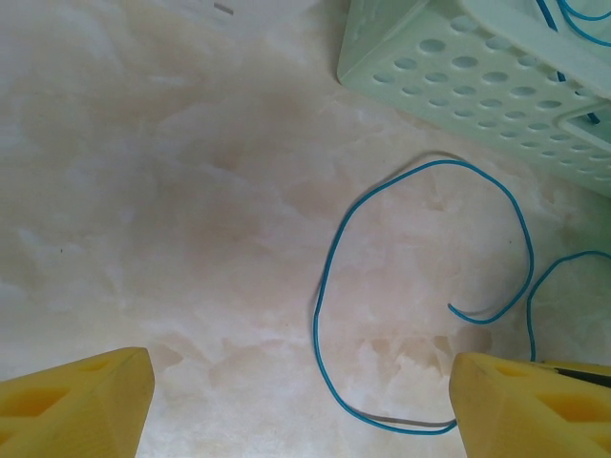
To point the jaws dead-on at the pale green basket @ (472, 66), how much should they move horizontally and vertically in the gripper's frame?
Right: 5.8 cm; up: 6.7 cm

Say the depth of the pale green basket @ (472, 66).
12.7 cm

